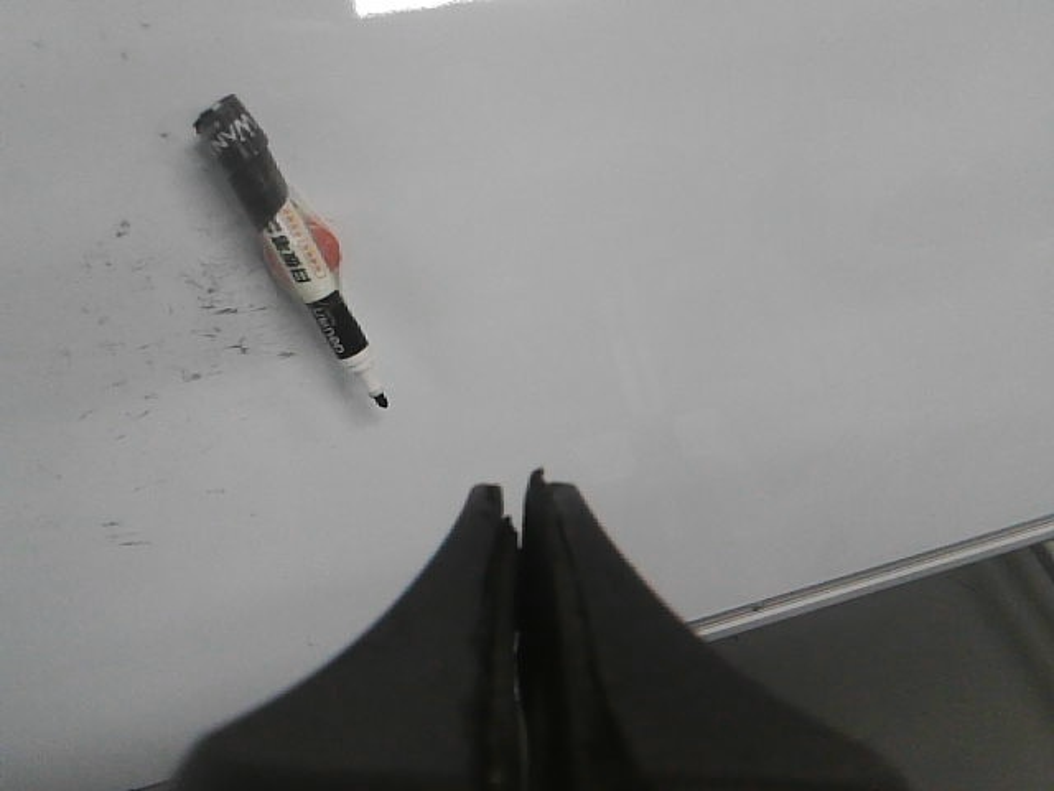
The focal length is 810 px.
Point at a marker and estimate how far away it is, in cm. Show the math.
Location: (302, 251)
Opposite edges: (206, 111), (372, 353)
Size in the image = √((372 - 206)² + (353 - 111)²) = 293 px
Physical size ≈ 11.1 cm
Depth = focal length · physical size / size in the image = 810 · 11.1 / 293 = 30.7 cm
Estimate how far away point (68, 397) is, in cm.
34.1
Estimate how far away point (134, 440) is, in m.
0.354
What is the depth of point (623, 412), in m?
0.408
